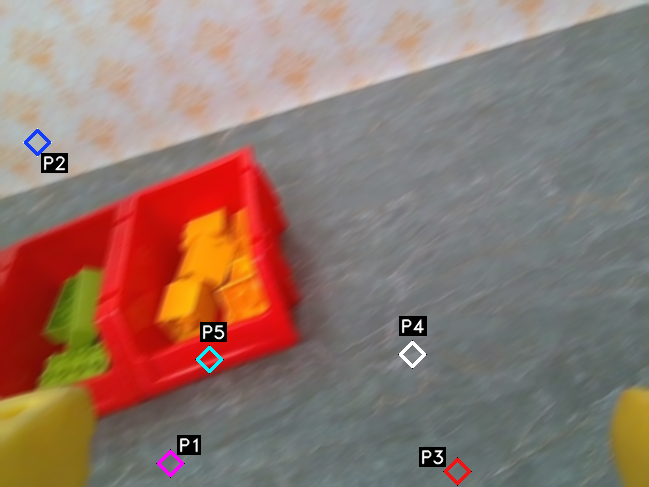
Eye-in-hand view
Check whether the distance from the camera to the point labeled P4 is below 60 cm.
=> yes
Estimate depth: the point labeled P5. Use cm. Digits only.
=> 36.9
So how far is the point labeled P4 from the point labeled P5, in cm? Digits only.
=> 14.1
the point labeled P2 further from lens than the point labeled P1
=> yes
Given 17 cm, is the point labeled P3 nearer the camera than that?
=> no
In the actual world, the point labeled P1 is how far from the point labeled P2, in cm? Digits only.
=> 53.8
